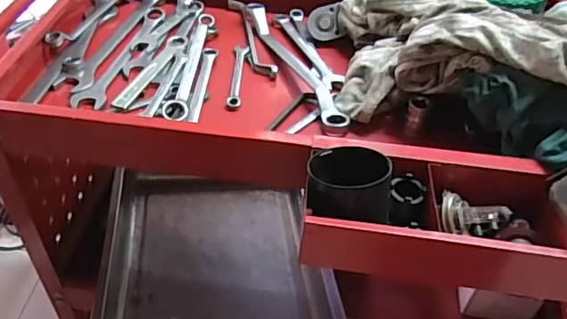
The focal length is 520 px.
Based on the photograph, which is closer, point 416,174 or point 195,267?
point 416,174

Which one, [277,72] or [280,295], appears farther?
[280,295]

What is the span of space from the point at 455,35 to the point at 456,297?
403 mm

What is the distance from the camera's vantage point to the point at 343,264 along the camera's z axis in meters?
0.76

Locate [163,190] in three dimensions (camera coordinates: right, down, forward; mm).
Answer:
(-186, 48, 790)

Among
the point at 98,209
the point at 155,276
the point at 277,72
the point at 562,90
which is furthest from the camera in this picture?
the point at 98,209

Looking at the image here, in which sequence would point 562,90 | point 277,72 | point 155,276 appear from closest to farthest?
point 562,90 < point 277,72 < point 155,276

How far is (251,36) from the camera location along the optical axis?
25.56 inches

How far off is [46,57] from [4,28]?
5.3cm

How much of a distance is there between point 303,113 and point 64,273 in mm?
391

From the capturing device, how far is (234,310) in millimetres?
666

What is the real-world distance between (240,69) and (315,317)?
12.37 inches

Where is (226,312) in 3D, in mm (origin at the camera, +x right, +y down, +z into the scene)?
(-74, 196, 663)

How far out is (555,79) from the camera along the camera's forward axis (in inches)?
17.06

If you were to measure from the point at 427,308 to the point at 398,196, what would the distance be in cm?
36.8

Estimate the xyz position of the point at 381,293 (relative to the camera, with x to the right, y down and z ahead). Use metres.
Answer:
(0.139, 0.192, 0.757)

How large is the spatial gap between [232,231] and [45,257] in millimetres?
253

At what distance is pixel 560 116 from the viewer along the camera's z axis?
1.453ft

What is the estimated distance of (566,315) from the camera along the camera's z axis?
66.1 cm

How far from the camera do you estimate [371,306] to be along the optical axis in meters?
0.76

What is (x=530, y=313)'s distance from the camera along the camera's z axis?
690mm

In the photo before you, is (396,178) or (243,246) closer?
(396,178)

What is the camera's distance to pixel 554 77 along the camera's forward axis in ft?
1.42
